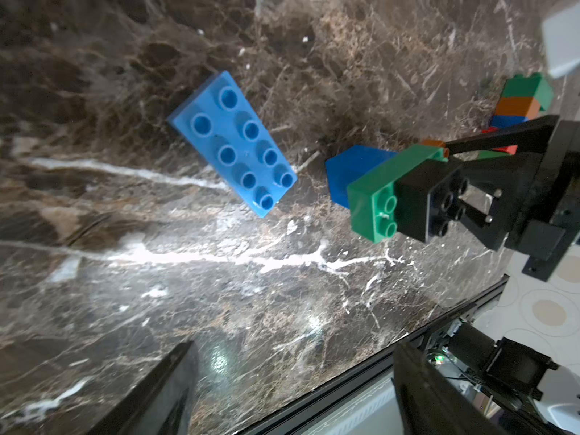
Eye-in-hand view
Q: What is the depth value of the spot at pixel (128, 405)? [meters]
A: That's 0.07 meters.
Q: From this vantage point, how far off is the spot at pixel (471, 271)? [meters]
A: Looks like 0.45 meters.
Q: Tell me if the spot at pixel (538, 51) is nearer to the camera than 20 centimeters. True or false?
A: false
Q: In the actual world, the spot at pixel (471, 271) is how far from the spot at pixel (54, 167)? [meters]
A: Best guess: 0.56 meters.
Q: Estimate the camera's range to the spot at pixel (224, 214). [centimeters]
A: Close to 15 centimeters.
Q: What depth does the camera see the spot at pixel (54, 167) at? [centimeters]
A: It's about 10 centimeters away.
